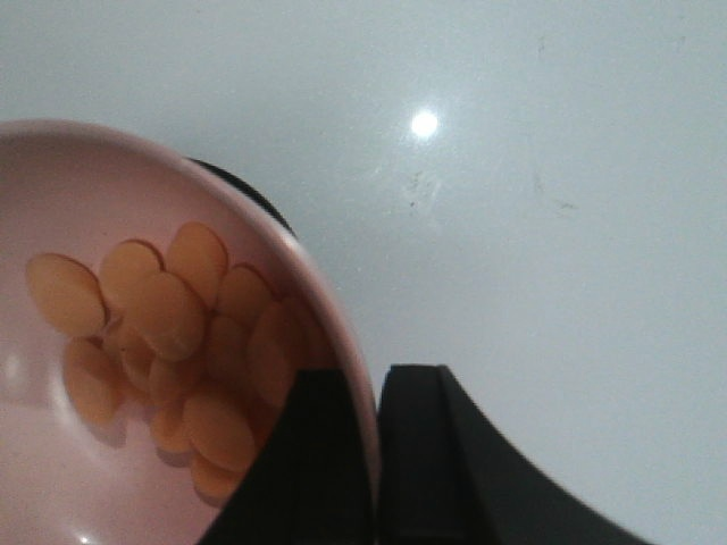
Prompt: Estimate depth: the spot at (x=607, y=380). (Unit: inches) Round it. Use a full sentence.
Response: In this image, the depth of the spot at (x=607, y=380) is roughly 12 inches.

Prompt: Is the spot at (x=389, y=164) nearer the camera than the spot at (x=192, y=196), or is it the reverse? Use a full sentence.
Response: Of the spot at (x=389, y=164) and the spot at (x=192, y=196), the lower depth value goes to the spot at (x=192, y=196).

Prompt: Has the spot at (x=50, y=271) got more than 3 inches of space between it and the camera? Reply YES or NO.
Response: YES.

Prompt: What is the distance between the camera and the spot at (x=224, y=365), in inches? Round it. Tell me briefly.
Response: The depth of the spot at (x=224, y=365) is 6 inches.

